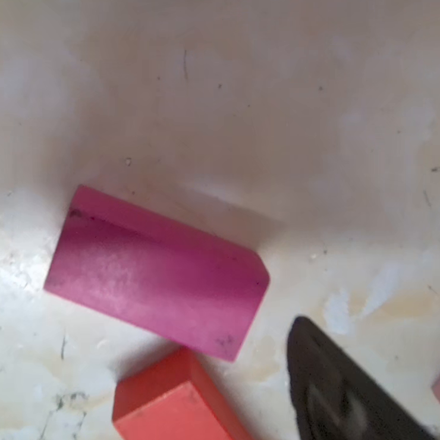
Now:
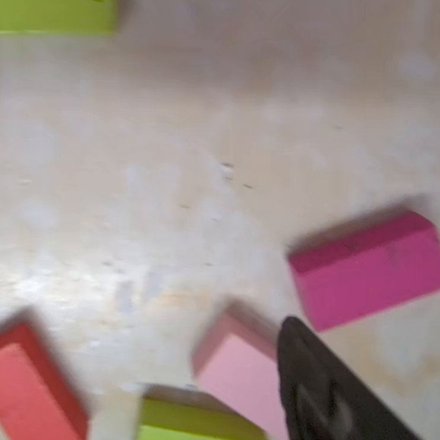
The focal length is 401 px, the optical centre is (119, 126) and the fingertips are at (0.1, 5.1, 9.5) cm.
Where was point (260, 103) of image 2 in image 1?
out of view
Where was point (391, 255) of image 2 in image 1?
out of view
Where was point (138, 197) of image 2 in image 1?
[361, 159]
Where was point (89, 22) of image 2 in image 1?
out of view
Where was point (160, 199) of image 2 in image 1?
[396, 160]
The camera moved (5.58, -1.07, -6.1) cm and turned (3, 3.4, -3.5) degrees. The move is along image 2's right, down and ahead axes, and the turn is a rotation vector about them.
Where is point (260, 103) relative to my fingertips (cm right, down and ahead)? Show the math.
In image 1: out of view, so can't triangulate
Depth ≈ 17.8 cm
Right of the camera = (x - centre x) · depth / focal length = (260 - 119) · 17.8 / 401 = 6.3 cm
Down from the camera = (y - centre y) · depth / focal length = (103 - 126) · 17.8 / 401 = -1.0 cm
Offset = (right, down, depth) - fingertips = (6.3, -1.0, 17.8) - (0.1, 5.1, 9.5) = (6.2, -6.1, 8.3) cm
Between the fingers? no
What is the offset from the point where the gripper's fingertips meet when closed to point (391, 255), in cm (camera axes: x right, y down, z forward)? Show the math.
In image 1: out of view, so can't triangulate
Depth ≈ 17.2 cm
Right of the camera ≈ 11.7 cm
Down from the camera ≈ 5.2 cm
Offset = (right, down, depth) - fingertips = (11.7, 5.2, 17.2) - (0.1, 5.1, 9.5) = (11.6, 0.1, 7.7) cm
Between the fingers? no
